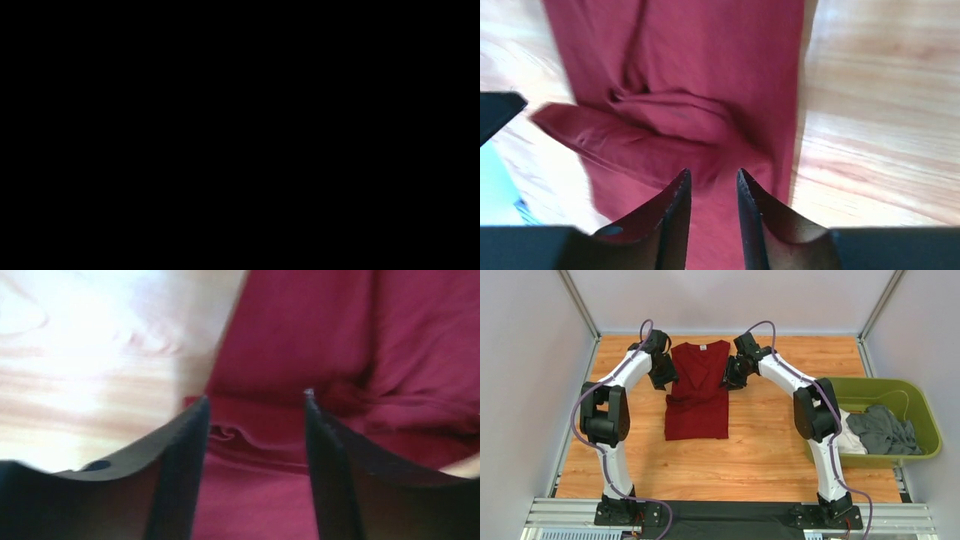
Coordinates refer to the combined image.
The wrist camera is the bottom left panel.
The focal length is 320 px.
whats the distance gripper tips -> the red cloth at pixel x=376, y=287
Roughly is fine.
Approx. 0.10 meters

